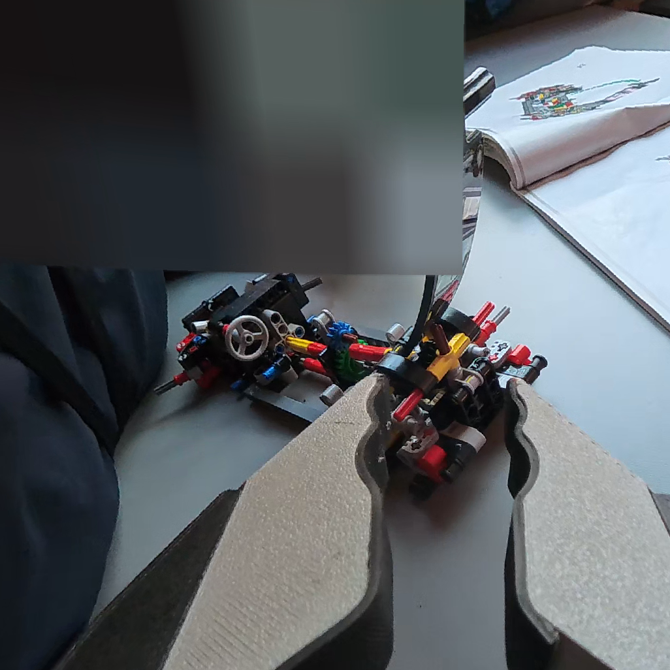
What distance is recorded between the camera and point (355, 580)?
7.2 cm

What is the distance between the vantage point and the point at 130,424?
1.067 ft

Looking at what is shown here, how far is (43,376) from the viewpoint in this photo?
10.41 inches

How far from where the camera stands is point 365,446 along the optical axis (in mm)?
105

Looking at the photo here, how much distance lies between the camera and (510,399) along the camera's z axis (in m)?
0.118

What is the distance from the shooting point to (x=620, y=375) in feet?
0.674
